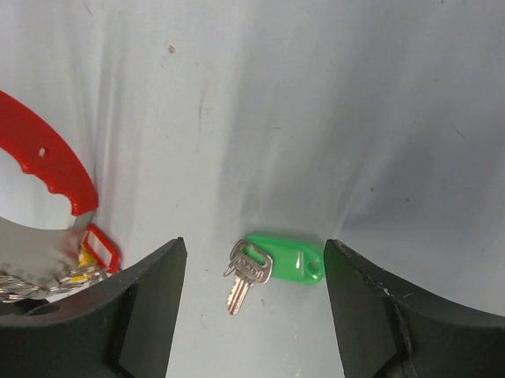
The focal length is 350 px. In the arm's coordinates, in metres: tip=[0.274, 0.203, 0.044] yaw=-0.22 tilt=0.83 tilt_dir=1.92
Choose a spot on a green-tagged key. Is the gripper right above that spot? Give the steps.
Green-tagged key: at (297, 261)
Where the gripper would land: (286, 228)
Gap right in the picture ≈ 0.008 m
Gap up in the picture ≈ -0.016 m
Picture right, in the arm's axes = (cos(yaw), sin(yaw)) = (cos(-0.22), sin(-0.22)) = (0.976, -0.218)
Picture up, in the arm's axes = (-sin(yaw), cos(yaw)) = (0.218, 0.976)
Move = gap right × picture right + gap up × picture up = 0.008 × (0.976, -0.218) + (-0.016) × (0.218, 0.976) = (0.004, -0.017) m
Target = tip + move = (0.274, 0.203) + (0.004, -0.017) = (0.278, 0.186) m
Distance to move = √(0.004² + (-0.017)²) = 0.017 m
Lined up (within 0.02 m)? 0.017 < 0.02, so yes
